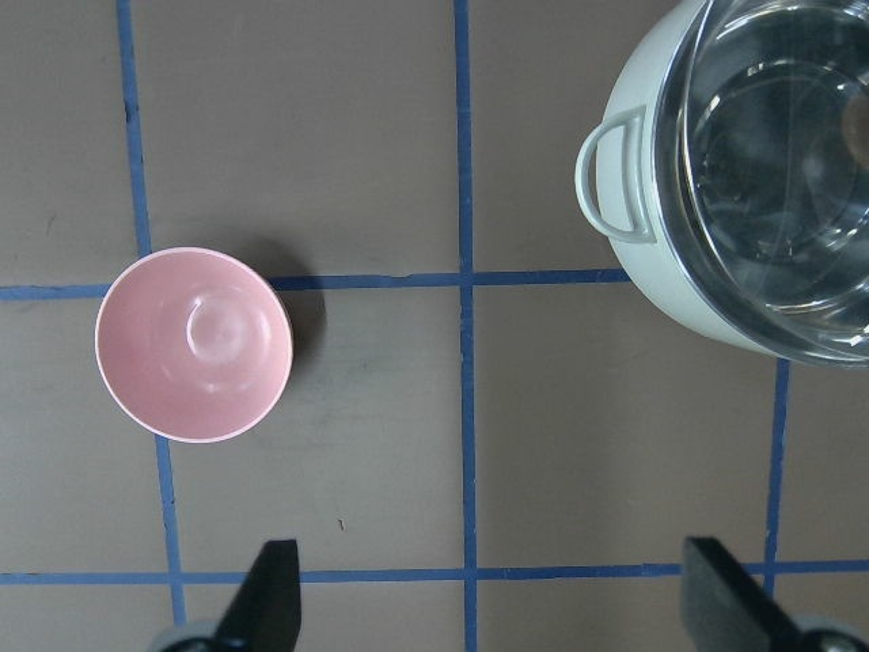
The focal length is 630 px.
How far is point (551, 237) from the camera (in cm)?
46.5
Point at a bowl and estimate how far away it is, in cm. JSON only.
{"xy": [194, 336], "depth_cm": 47.2}
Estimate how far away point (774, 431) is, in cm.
48.4
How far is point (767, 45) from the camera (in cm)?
38.3
